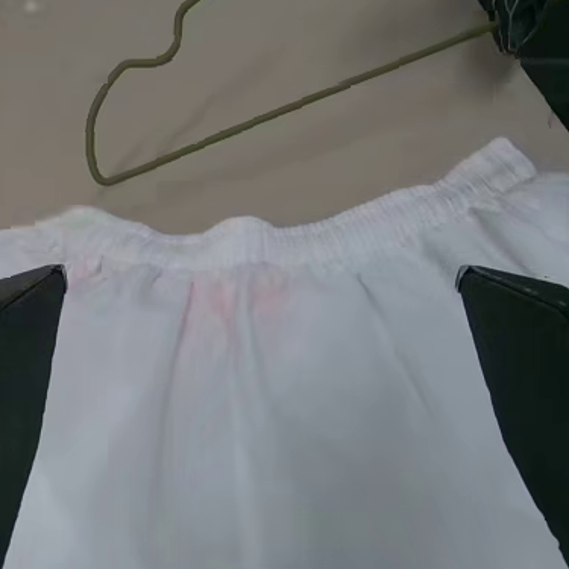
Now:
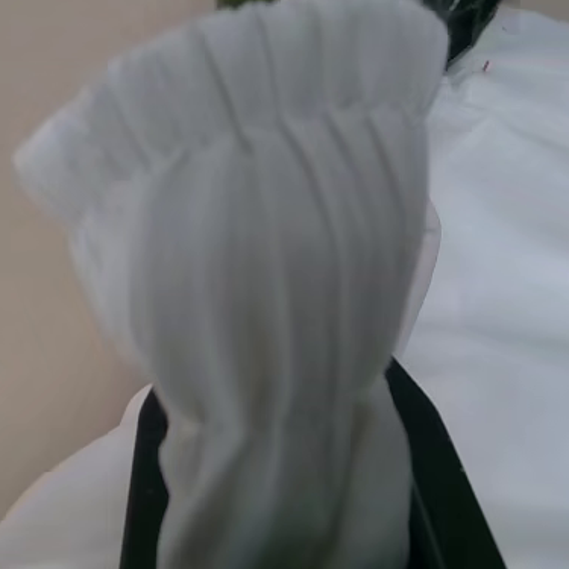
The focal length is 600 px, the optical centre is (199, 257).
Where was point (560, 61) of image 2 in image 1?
hidden
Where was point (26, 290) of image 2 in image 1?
out of view
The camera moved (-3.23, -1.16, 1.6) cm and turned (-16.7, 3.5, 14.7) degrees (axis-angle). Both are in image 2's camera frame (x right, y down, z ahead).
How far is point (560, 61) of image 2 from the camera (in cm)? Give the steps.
Same point in image 1: hidden, so can't triangulate
Depth ≈ 21.1 cm
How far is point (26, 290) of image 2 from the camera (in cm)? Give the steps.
Same point in image 1: out of view, so can't triangulate
Depth ≈ 22.8 cm
